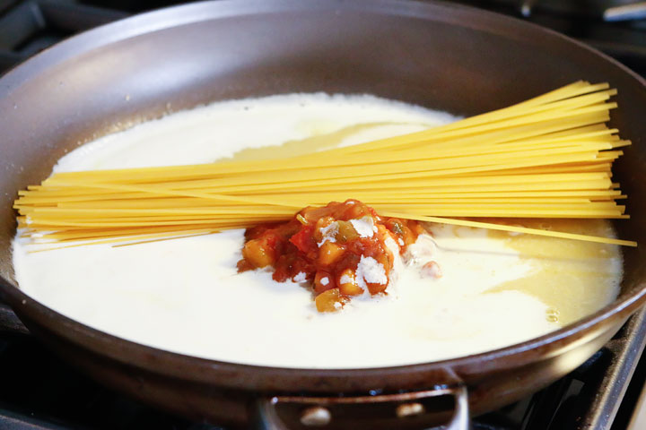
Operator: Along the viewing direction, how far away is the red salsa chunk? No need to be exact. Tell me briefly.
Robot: The camera is 15 inches from the red salsa chunk.
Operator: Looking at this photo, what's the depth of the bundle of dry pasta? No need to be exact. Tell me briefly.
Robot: That's 16 inches.
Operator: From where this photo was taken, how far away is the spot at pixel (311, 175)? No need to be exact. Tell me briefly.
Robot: 16 inches, roughly.
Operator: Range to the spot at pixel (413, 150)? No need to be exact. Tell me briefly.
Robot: It's 17 inches away.
